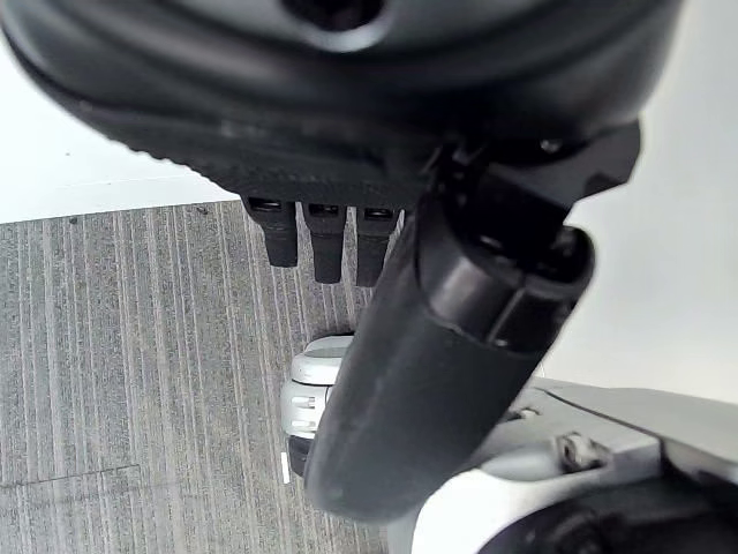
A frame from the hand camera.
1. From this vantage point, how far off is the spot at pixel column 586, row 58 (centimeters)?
From where the picture was taken, the spot at pixel column 586, row 58 is about 4.6 cm away.
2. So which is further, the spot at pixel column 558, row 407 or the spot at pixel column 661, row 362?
Comparing the spot at pixel column 661, row 362 and the spot at pixel column 558, row 407, the more distant object is the spot at pixel column 661, row 362.
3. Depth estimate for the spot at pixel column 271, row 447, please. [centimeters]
From where the picture was taken, the spot at pixel column 271, row 447 is about 62.4 cm away.
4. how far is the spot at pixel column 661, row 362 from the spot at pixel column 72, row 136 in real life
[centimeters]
Taking depth into account, the spot at pixel column 72, row 136 and the spot at pixel column 661, row 362 are 72.7 cm apart.
